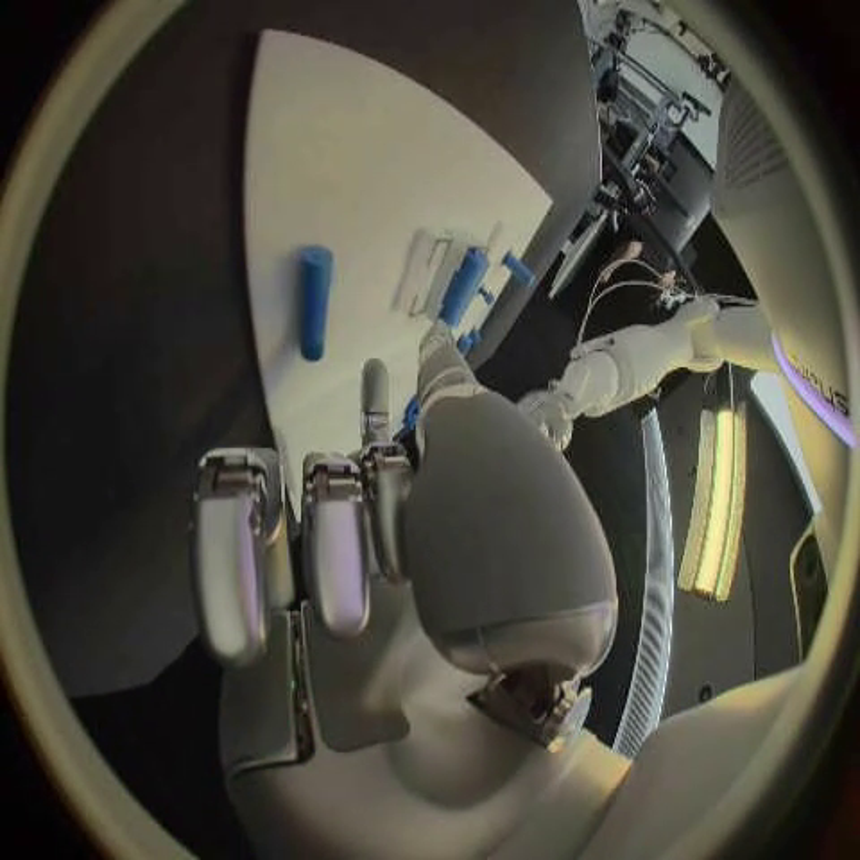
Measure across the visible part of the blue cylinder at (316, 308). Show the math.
Physical size ~ 4.8 cm
Edges: (316, 246), (316, 361)
Size in pixels = 361 - 246 = 115 px
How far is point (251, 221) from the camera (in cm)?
6.6
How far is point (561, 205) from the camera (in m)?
0.31
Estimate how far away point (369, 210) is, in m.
0.10
